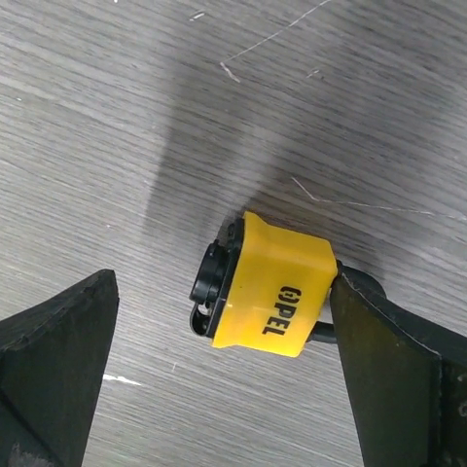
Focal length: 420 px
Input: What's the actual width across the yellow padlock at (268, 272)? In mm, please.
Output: 43mm, roughly.
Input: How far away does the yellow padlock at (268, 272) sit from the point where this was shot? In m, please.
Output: Its depth is about 0.138m.
